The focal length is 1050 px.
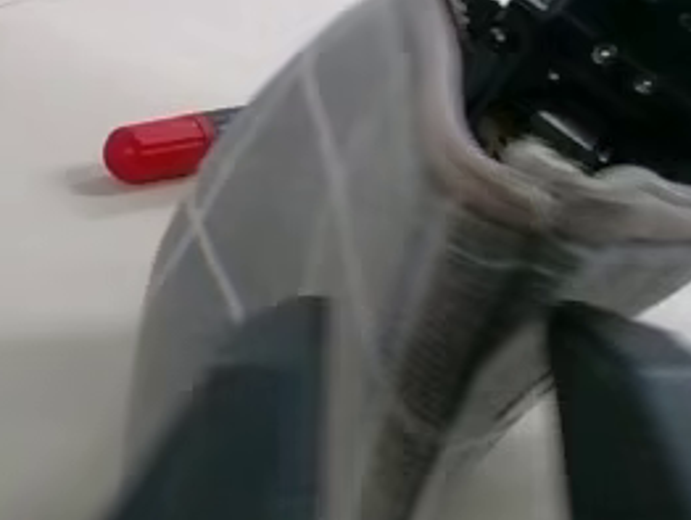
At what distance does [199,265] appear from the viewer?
5.31 inches

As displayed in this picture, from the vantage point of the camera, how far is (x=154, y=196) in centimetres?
31.0

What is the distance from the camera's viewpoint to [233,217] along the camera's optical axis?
0.428ft

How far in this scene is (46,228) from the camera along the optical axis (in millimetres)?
282

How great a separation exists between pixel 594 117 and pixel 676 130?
0.041ft

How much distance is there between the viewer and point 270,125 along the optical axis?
0.429 ft

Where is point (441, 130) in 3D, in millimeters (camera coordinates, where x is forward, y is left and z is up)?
(99, -9, 12)

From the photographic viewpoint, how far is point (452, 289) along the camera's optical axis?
0.332ft

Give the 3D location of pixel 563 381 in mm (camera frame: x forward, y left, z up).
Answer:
(93, -20, -11)

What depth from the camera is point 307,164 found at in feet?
0.39

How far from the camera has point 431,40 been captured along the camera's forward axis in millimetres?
110

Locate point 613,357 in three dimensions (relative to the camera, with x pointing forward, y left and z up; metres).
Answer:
(0.086, -0.022, -0.008)

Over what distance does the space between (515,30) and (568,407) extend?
0.09 meters

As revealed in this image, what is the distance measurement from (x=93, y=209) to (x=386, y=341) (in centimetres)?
20.6

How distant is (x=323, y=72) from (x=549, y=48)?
50 mm

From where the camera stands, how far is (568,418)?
0.09 meters
